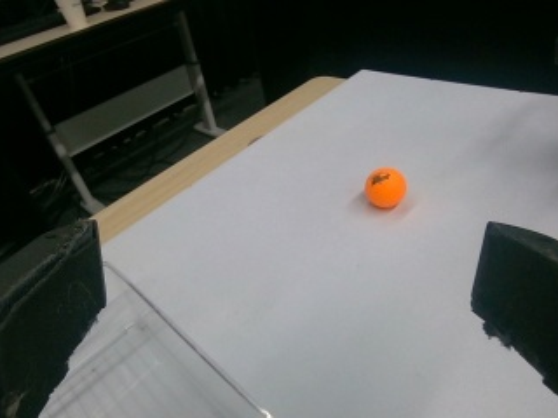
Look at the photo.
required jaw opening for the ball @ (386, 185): 4.0 cm
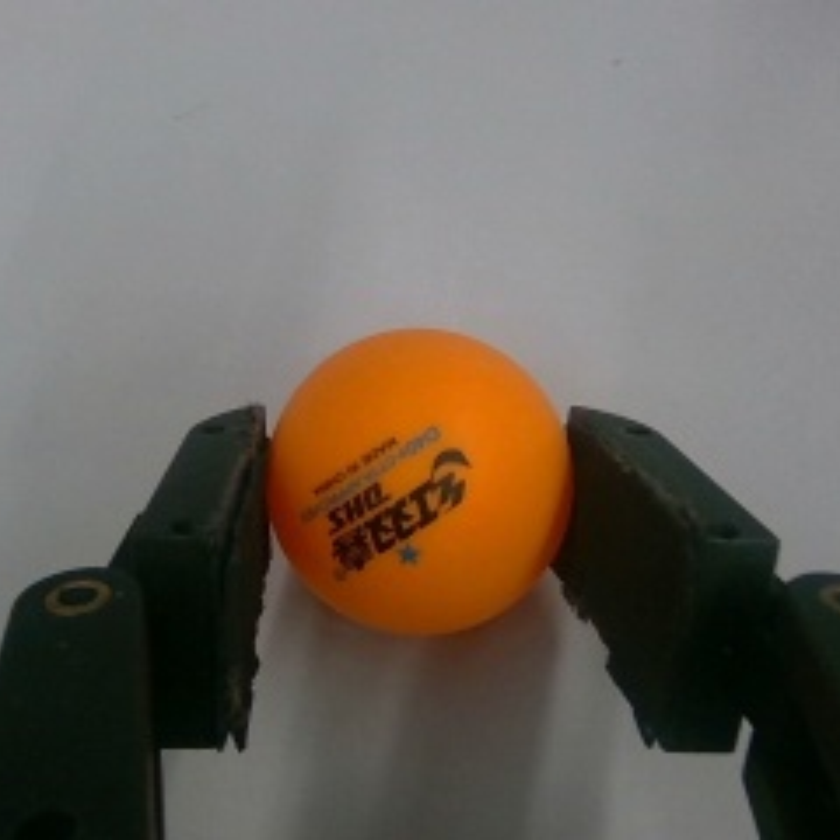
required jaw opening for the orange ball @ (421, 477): 3.3 cm
